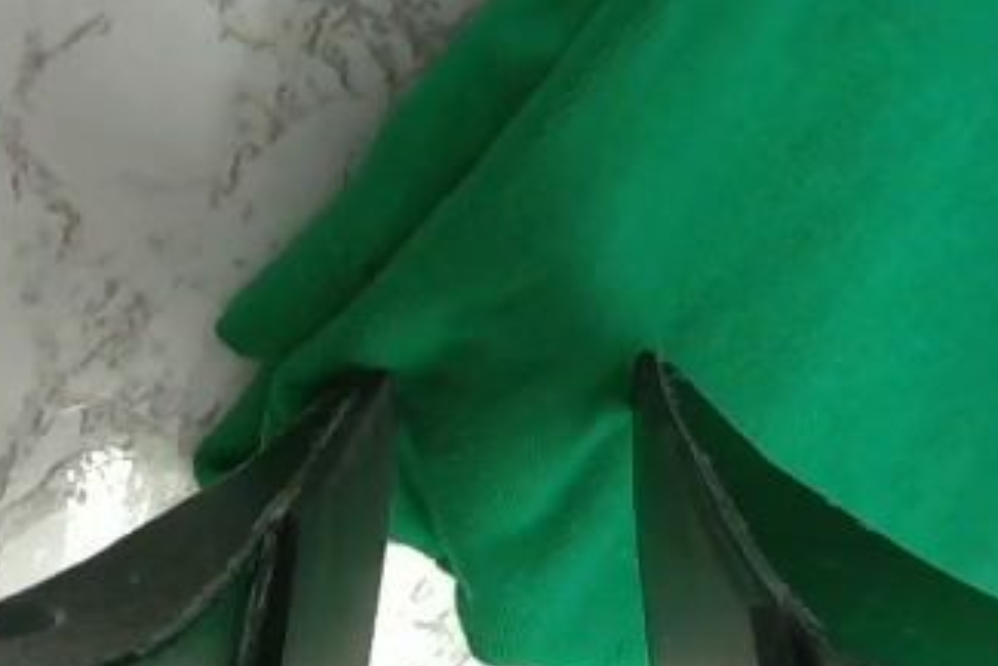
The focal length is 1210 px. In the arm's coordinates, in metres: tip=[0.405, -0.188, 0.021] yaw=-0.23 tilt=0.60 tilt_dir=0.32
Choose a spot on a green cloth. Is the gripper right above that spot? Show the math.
Green cloth: at (944, 78)
Where the gripper would land: (499, 392)
Gap right in the picture ≈ 0.065 m
Gap up in the picture ≈ 0.028 m
Picture right, in the arm's axes = (cos(yaw), sin(yaw)) = (cos(-0.23), sin(-0.23)) = (0.974, -0.228)
Picture up, in the arm's axes = (-sin(yaw), cos(yaw)) = (0.228, 0.974)
Move = gap right * picture right + gap up * picture up = 0.065 * (0.974, -0.228) + 0.028 * (0.228, 0.974) = (0.070, 0.012) m
New position = tip + move = (0.405, -0.188) + (0.070, 0.012) = (0.475, -0.176) m
Length of the move = sqrt(0.070^2 + 0.012^2) = 0.071 m
Lined up (within 0.02 m)? 0.071 >= 0.02, so no
